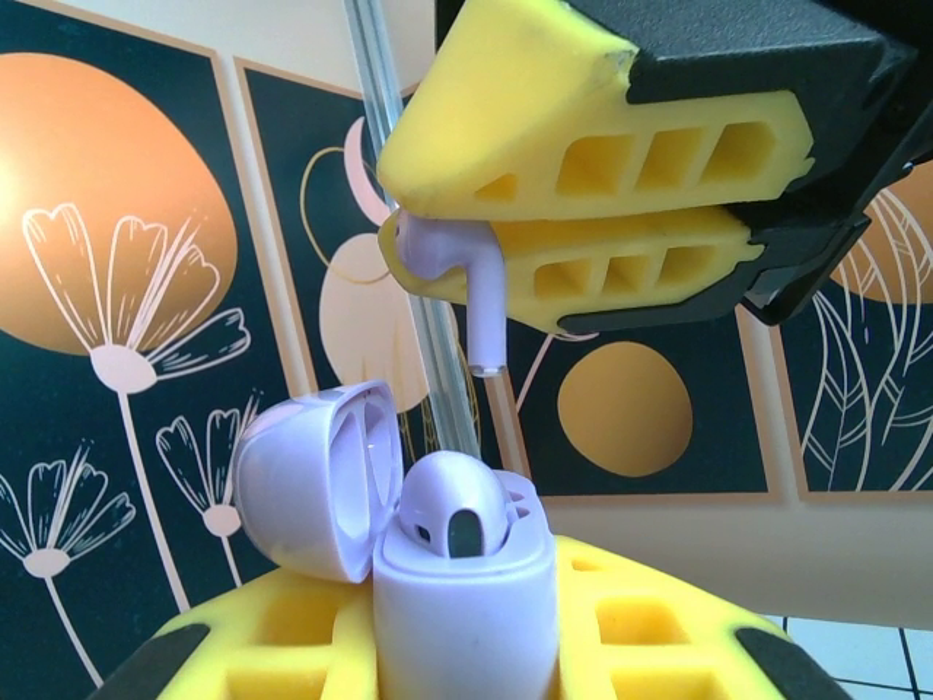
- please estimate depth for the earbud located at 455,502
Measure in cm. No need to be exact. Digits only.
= 6
